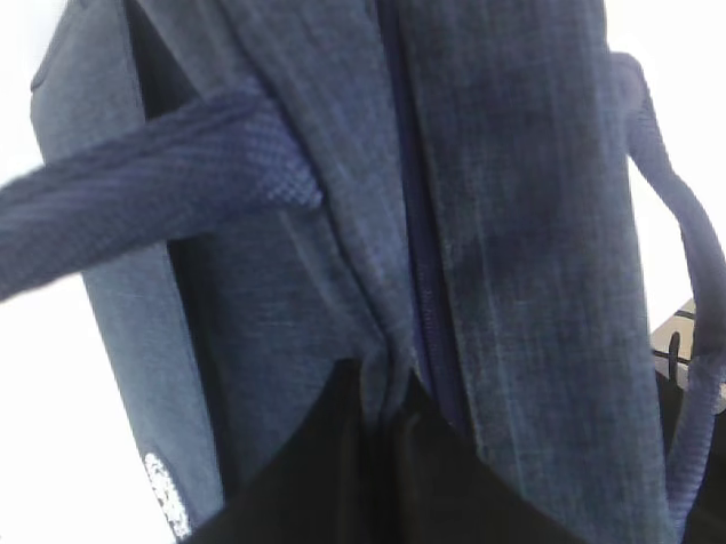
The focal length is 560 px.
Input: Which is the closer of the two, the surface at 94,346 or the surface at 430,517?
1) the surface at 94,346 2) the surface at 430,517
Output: 2
